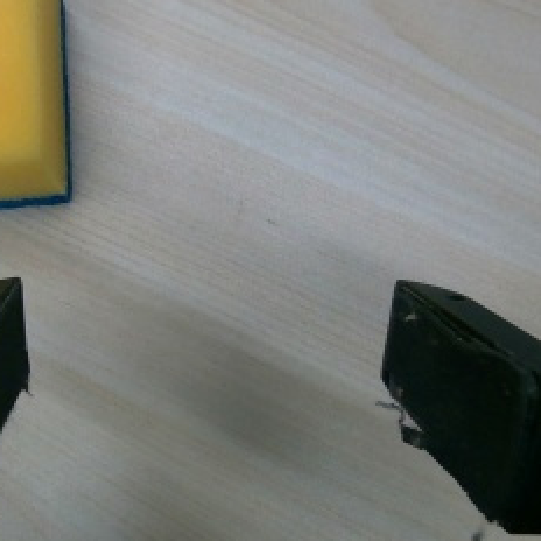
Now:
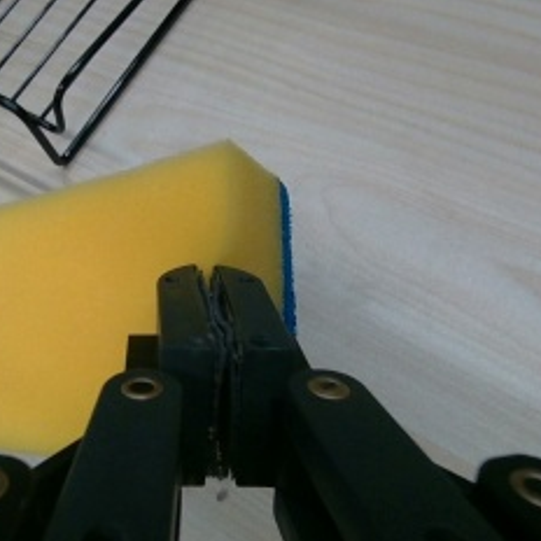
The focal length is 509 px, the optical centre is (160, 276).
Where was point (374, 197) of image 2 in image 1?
out of view
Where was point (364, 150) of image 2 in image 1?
out of view
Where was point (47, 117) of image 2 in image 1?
out of view
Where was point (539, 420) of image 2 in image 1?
[339, 107]
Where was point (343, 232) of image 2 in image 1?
out of view
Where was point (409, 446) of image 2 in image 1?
on the gripper
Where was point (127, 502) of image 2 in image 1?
on the gripper
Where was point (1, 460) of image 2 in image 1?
on the gripper
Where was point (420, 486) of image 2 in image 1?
on the gripper
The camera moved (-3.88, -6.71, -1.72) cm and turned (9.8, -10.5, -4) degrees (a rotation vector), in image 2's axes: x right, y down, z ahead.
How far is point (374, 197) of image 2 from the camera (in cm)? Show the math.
In image 1: out of view, so can't triangulate
Estimated depth ≈ 19.9 cm
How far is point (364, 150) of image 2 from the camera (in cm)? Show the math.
In image 1: out of view, so can't triangulate
Estimated depth ≈ 20.7 cm
